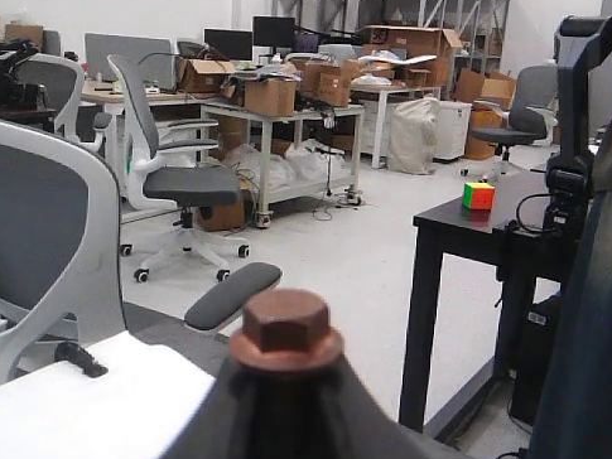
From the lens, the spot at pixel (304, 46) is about 245 in away.
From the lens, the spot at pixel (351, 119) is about 178 in away.
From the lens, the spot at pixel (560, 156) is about 48 in away.
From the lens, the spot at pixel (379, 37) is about 234 in away.
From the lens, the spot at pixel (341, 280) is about 114 in away.
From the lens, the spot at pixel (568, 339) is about 46 in away.
